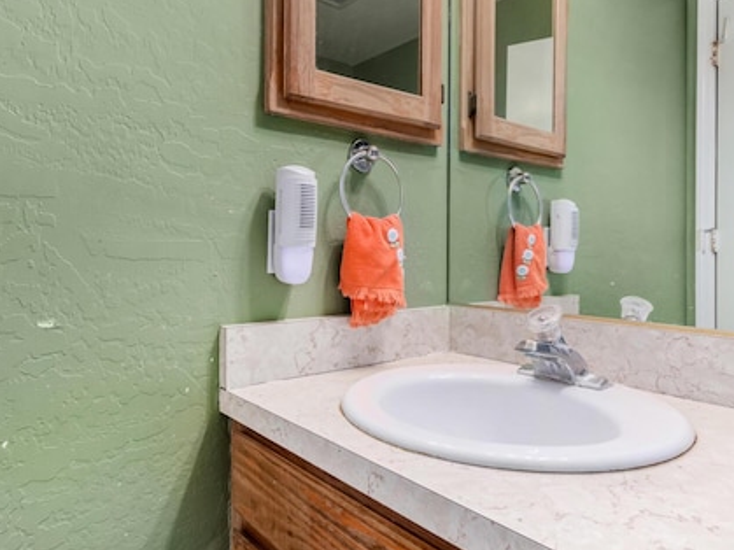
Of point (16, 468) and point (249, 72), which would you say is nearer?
point (16, 468)

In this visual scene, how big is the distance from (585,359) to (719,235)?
0.97 ft

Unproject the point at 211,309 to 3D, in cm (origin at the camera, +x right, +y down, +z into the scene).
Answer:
(-27, 6, 89)

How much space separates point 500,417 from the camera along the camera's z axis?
94 cm

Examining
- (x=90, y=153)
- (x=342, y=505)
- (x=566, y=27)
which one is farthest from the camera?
(x=566, y=27)

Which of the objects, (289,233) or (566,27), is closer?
(289,233)

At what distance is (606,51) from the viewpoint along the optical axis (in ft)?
3.42

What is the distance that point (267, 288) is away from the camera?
95 centimetres

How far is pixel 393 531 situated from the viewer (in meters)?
0.57

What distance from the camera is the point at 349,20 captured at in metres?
1.02

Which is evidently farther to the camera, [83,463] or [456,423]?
[456,423]

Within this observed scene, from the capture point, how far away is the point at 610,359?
95cm

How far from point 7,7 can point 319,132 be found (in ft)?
1.70

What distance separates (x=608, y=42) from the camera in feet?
3.41

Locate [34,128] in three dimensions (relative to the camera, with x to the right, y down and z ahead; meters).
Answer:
(-0.47, -0.21, 0.71)

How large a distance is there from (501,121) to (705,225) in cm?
49

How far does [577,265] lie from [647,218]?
0.51ft

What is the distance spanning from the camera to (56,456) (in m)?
0.75

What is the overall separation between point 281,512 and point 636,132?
0.90m

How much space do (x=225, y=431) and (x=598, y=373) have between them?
67cm

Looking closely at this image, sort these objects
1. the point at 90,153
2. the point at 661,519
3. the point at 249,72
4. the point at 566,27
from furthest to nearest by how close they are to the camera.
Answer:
the point at 566,27
the point at 249,72
the point at 90,153
the point at 661,519

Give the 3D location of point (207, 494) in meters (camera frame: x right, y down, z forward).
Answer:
(-0.28, 0.38, 0.91)

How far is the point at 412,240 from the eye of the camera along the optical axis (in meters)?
1.16
